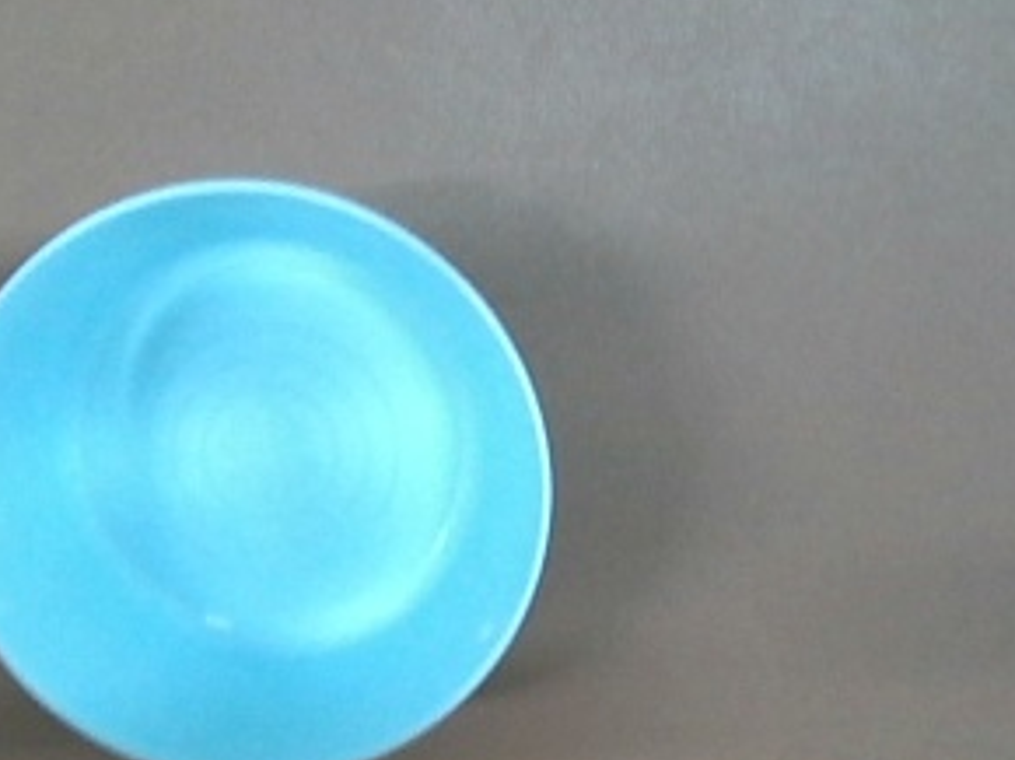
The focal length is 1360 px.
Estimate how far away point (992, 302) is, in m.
0.300
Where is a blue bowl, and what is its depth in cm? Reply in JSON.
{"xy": [246, 495], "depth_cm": 31.1}
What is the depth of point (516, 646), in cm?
32.4
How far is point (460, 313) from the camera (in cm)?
27.5
